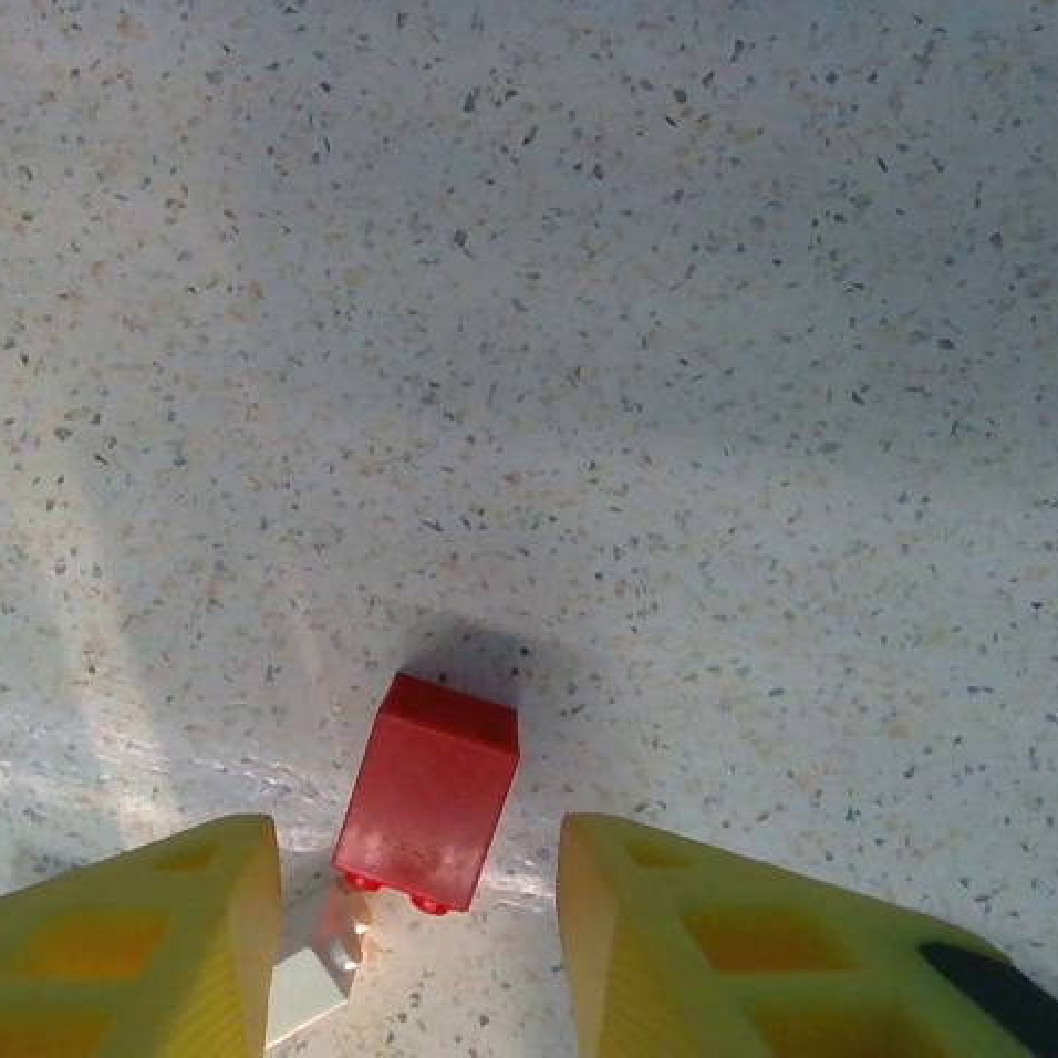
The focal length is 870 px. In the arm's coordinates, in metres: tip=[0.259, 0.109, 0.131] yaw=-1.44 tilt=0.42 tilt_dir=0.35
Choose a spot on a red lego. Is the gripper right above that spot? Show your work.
Red lego: pixel (430, 793)
Where the gripper would land: (463, 650)
Offset right in the picture ~ -0.005 m
Offset up in the picture ~ -0.026 m
Picture right, in the arm's axes = (cos(yaw), sin(yaw)) = (cos(-1.44), sin(-1.44)) = (0.130, -0.991)
Picture up, in the arm's axes = (-sin(yaw), cos(yaw)) = (0.991, 0.130)
Move = offset right * picture right + offset up * picture up = -0.005 * (0.130, -0.991) + (-0.026) * (0.991, 0.130) = (-0.026, 0.002) m
New position = tip + move = (0.259, 0.109) + (-0.026, 0.002) = (0.233, 0.111) m
Length of the move = sqrt((-0.026)**2 + 0.002**2) = 0.026 m
Lined up (within 0.02 m)? 0.026 >= 0.02, so no
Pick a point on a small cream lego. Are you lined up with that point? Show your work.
Small cream lego: pixel (315, 981)
Where the gripper would land: (463, 650)
Offset right in the picture ~ -0.033 m
Offset up in the picture ~ -0.072 m
Picture right, in the arm's axes = (cos(yaw), sin(yaw)) = (cos(-1.44), sin(-1.44)) = (0.130, -0.991)
Picture up, in the arm's axes = (-sin(yaw), cos(yaw)) = (0.991, 0.130)
Move = offset right * picture right + offset up * picture up = -0.033 * (0.130, -0.991) + (-0.072) * (0.991, 0.130) = (-0.076, 0.023) m
New position = tip + move = (0.259, 0.109) + (-0.076, 0.023) = (0.183, 0.132) m
Length of the move = sqrt((-0.076)**2 + 0.023**2) = 0.079 m
Lined up (within 0.02 m)? 0.079 >= 0.02, so no
